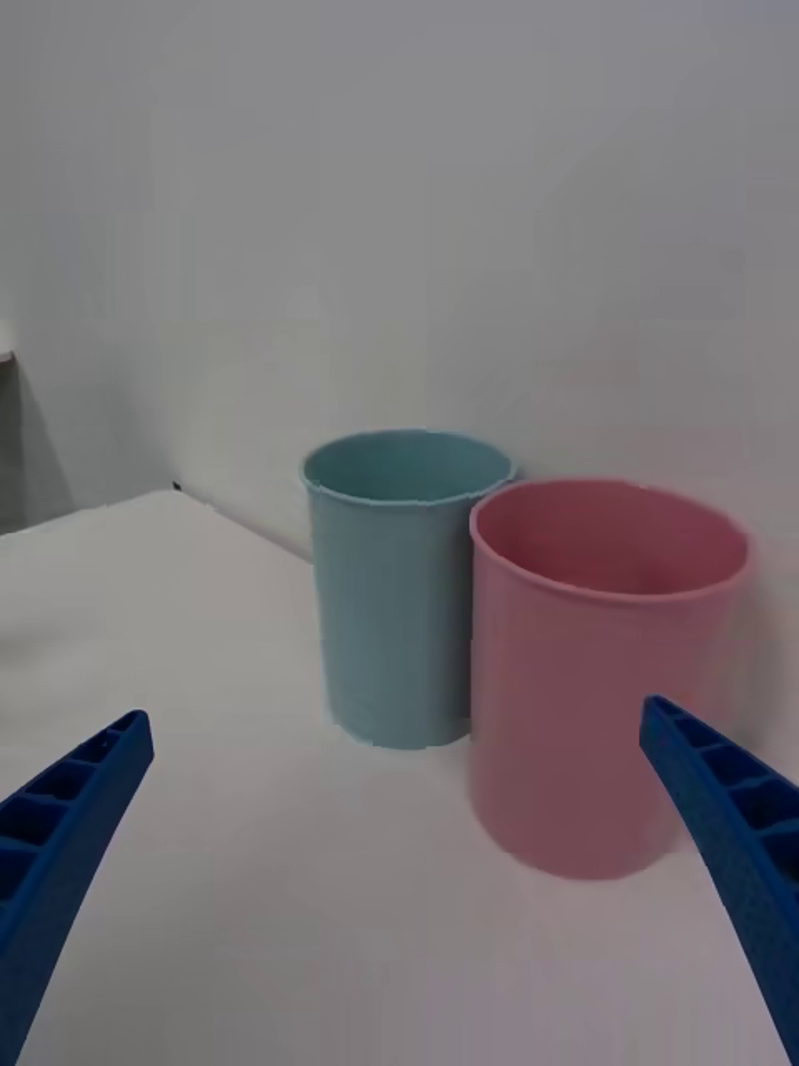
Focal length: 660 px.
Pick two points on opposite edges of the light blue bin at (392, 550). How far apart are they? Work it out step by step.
Actual size ≈ 26.4 cm
Opposite edges: (359, 737), (415, 430)
Size in pixels = sqrt((415 - 359)^2 + (737 - 430)^2) = 312 px
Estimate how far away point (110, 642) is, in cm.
67.1
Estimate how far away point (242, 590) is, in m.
0.76
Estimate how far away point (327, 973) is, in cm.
37.3
